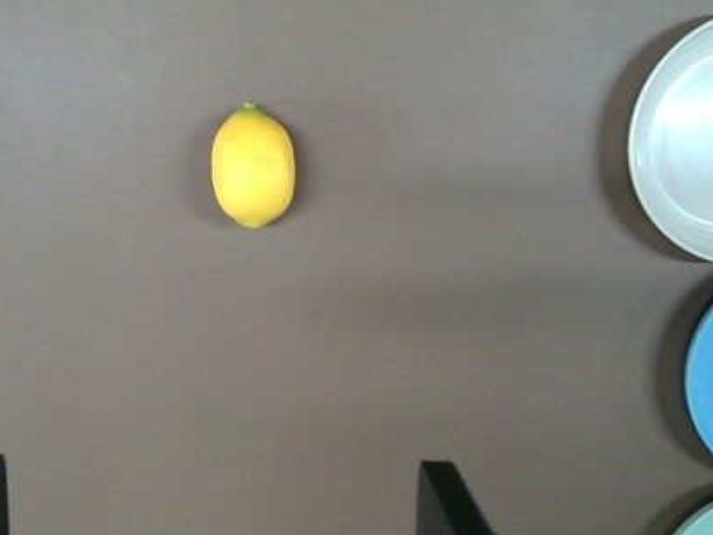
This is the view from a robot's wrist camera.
Q1. How distant is the lemon from the gripper fingertips? Roughly is fine.
A1. 36cm

